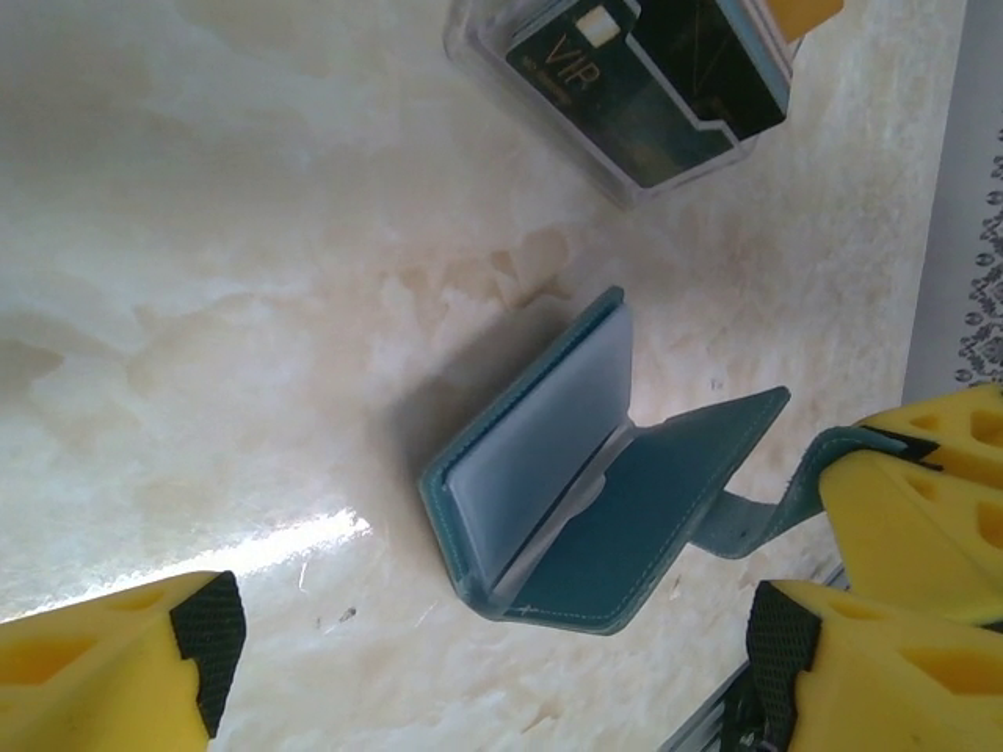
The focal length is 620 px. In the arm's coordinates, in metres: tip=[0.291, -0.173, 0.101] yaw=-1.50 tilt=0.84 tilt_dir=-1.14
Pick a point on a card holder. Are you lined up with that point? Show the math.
Card holder: pixel (561, 505)
Spot straight below the gripper: (241, 470)
Gap right in the picture ≈ 0.106 m
Gap up in the picture ≈ -0.034 m
Picture right, in the arm's axes = (cos(yaw), sin(yaw)) = (cos(-1.50), sin(-1.50)) = (0.071, -0.997)
Picture up, in the arm's axes = (-sin(yaw), cos(yaw)) = (0.997, 0.071)
Move = gap right * picture right + gap up * picture up = 0.106 * (0.071, -0.997) + (-0.034) * (0.997, 0.071) = (-0.026, -0.108) m
Target = tip + move = (0.291, -0.173) + (-0.026, -0.108) = (0.265, -0.281) m
Length of the move = sqrt((-0.026)^2 + (-0.108)^2) = 0.111 m
Lined up (within 0.02 m)? 0.111 >= 0.02, so no
